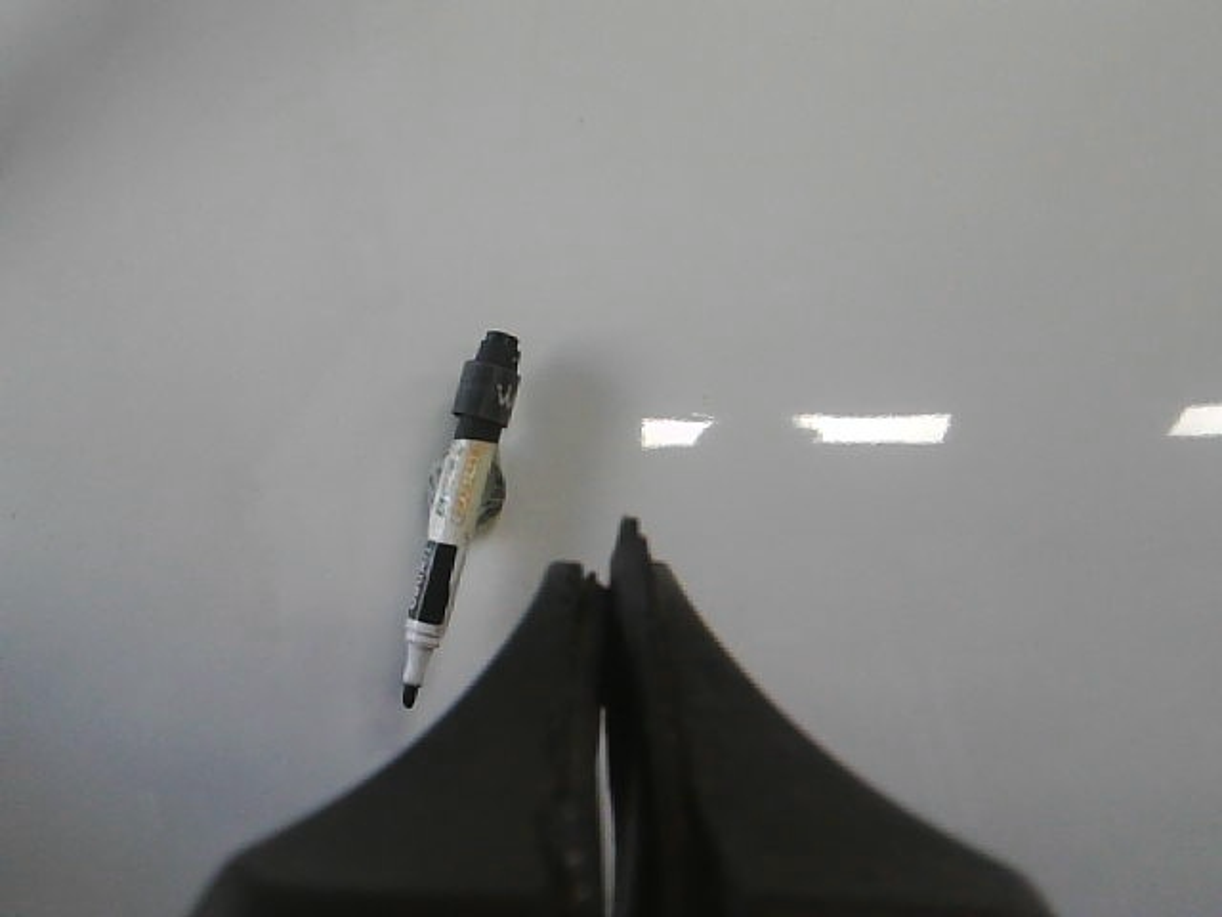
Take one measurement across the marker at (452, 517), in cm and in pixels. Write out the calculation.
Actual size ≈ 14.2 cm
Opposite edges: (403, 704), (502, 333)
Size in pixels = √((502 - 403)² + (704 - 333)²) = 384 px
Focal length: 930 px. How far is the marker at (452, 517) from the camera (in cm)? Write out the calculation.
Depth = focal length × actual size / size in pixels = 930 × 14.2 / 384 = 34.4 cm
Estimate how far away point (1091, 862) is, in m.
0.36
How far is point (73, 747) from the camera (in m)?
0.35
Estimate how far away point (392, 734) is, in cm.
35.5
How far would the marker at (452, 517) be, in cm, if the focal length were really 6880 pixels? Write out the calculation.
Depth = focal length × actual size / size in pixels = 6880 × 14.2 / 384 = 254.4 cm
